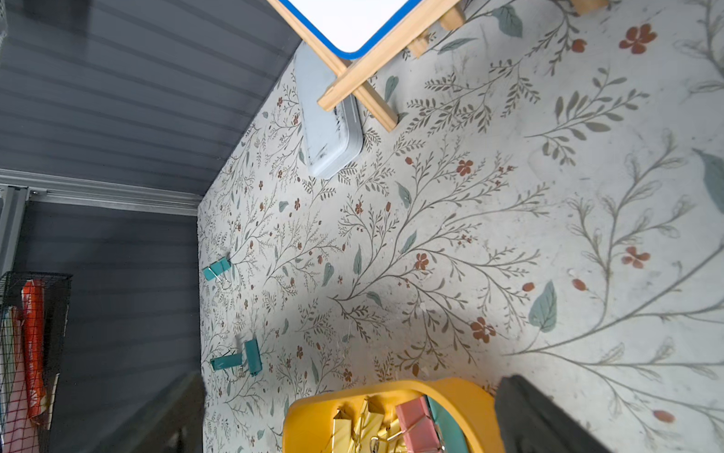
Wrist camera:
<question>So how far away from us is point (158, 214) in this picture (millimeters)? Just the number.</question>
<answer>840</answer>
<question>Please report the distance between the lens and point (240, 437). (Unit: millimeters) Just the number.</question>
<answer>573</answer>
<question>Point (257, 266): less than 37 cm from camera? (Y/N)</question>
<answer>N</answer>
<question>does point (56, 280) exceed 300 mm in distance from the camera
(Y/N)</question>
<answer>Y</answer>
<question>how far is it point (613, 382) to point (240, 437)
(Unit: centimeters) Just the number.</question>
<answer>59.6</answer>
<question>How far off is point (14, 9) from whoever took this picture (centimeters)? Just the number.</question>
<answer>38.8</answer>
